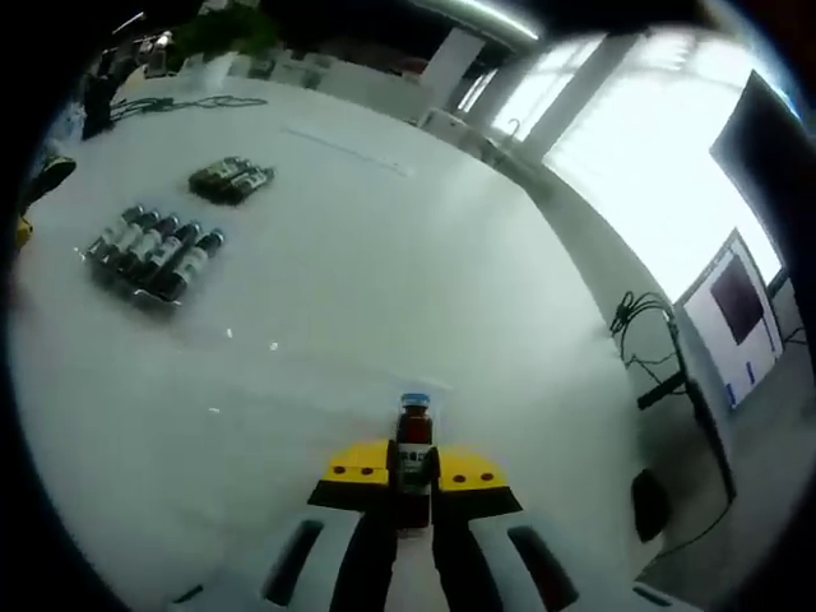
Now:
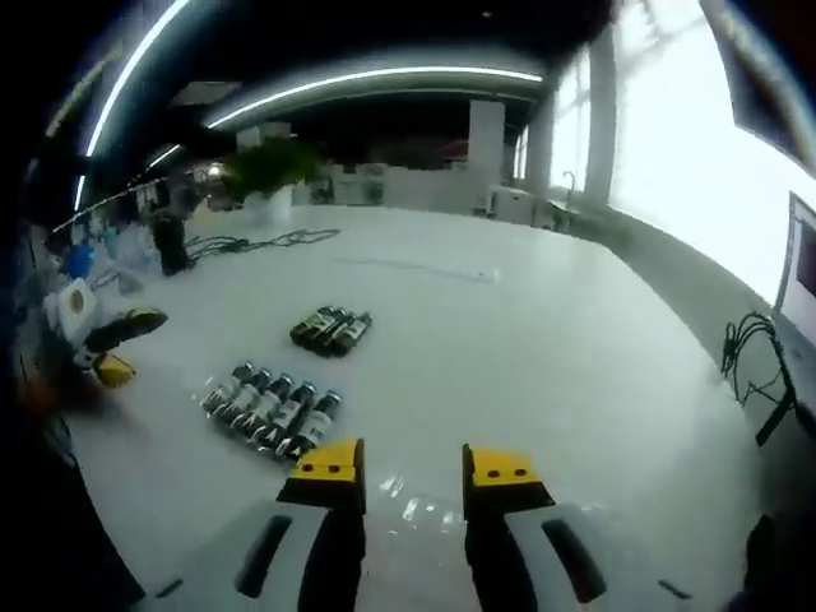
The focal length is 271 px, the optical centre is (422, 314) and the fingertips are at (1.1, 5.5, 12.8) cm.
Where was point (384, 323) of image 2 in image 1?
[286, 183]
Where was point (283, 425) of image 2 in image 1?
[160, 263]
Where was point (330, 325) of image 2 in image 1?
[232, 173]
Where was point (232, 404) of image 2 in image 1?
[114, 248]
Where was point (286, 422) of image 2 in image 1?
[163, 260]
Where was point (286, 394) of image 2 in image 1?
[169, 233]
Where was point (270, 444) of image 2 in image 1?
[144, 285]
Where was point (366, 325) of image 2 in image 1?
[267, 178]
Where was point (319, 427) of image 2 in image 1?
[195, 264]
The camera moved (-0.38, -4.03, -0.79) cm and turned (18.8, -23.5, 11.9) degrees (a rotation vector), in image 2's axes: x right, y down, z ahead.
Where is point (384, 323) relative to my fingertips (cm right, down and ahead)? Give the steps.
Match in image 1: (286, 183)
Lens distortion: too large to triangulate
Depth by eye ≈ 32.5 cm
Right of the camera = (x − centre x) × depth ÷ focal length = (384 − 422) × 32.5 ÷ 271 = -4.6 cm
Down from the camera = (y − centre y) × depth ÷ focal length = (323 − 314) × 32.5 ÷ 271 = 1.1 cm
Offset = (right, down, depth) − fingertips = (-4.6, 1.1, 32.5) − (1.1, 5.5, 12.8) = (-5.7, -4.4, 19.7) cm
Would closing now pinch that exact spot? no
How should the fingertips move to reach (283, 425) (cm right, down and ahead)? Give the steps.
Match in image 1: (160, 263)
Lens distortion: too large to triangulate
Depth by eye ≈ 16.7 cm
Right of the camera ≈ -10.1 cm
Down from the camera ≈ 8.1 cm
Offset = (right, down, depth) − fingertips = (-10.1, 8.1, 16.7) − (1.1, 5.5, 12.8) = (-11.2, 2.6, 3.9) cm
Would closing now pinch that exact spot? no
